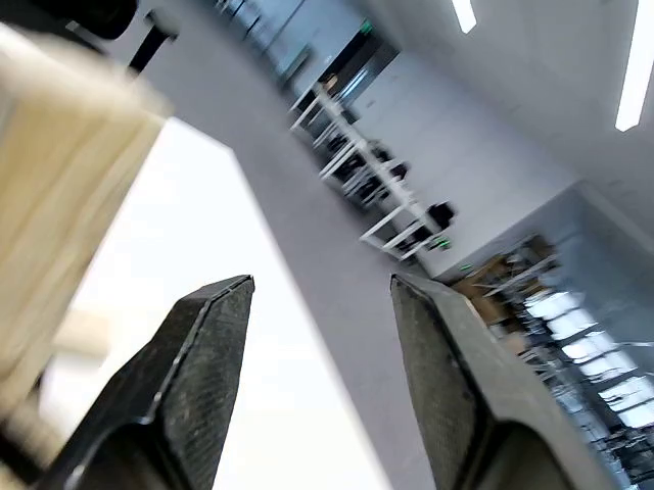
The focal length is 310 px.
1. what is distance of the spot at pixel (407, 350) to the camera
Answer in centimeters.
That's 8.4 centimeters.
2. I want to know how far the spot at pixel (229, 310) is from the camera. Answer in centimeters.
Estimated at 8.3 centimeters.
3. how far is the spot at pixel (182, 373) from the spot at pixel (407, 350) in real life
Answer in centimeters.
Roughly 5.6 centimeters in a straight line.
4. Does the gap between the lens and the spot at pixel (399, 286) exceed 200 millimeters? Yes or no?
No.
